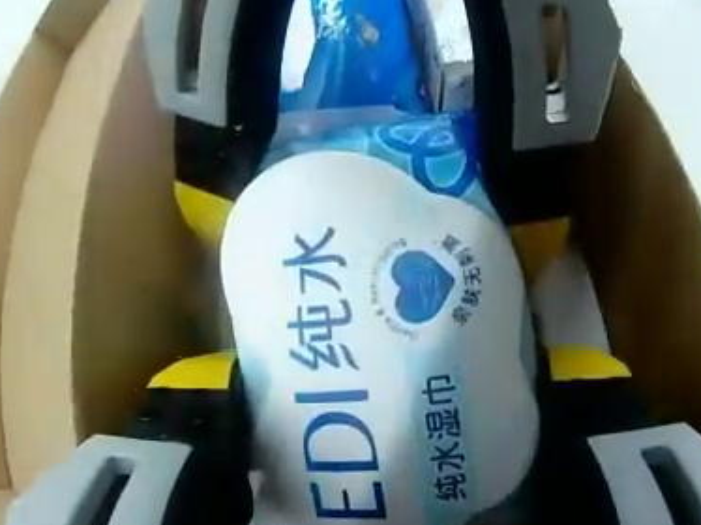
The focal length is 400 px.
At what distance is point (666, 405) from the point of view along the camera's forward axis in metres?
0.087

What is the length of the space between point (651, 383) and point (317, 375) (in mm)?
101

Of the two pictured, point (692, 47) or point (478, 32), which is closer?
point (478, 32)

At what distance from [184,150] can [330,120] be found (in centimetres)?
4.9

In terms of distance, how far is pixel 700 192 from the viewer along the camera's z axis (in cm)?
15.8

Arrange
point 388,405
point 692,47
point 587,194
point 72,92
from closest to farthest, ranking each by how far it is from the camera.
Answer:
point 388,405 → point 587,194 → point 72,92 → point 692,47

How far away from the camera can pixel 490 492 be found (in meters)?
0.080

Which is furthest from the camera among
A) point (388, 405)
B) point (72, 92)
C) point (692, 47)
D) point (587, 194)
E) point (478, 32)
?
point (692, 47)

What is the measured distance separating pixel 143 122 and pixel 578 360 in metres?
0.146

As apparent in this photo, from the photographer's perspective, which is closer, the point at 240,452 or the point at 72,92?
the point at 240,452

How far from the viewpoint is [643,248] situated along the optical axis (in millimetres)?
95

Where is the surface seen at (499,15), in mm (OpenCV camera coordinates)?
(28, -45, 60)

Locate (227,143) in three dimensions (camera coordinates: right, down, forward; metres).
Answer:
(-0.031, -0.029, 0.093)

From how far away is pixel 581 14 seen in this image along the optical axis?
55 millimetres

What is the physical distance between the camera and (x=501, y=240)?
9.3 centimetres

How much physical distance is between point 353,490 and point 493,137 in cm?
8.9

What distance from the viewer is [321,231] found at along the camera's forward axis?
9.8 cm

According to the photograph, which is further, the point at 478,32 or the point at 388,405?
the point at 388,405

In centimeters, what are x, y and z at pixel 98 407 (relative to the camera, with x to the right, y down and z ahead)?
(-6.0, 3.8, 7.8)

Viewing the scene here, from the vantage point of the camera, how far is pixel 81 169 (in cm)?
9.2

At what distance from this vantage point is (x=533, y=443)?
0.266 feet

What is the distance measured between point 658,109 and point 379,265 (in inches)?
8.45

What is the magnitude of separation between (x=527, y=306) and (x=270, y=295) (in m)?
0.065
